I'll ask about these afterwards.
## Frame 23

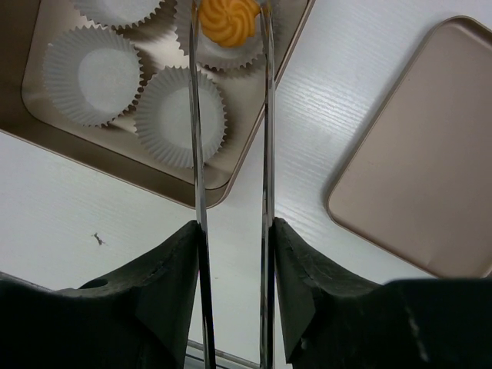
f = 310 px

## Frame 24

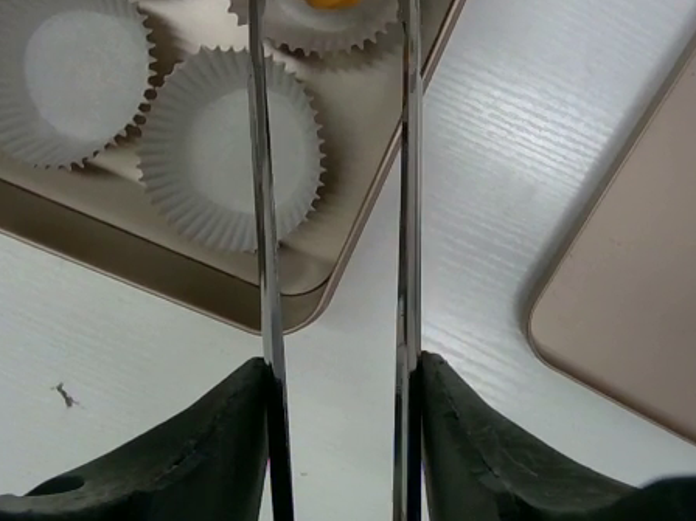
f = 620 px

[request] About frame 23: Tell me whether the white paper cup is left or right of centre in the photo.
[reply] left
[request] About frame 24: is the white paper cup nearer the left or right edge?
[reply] left
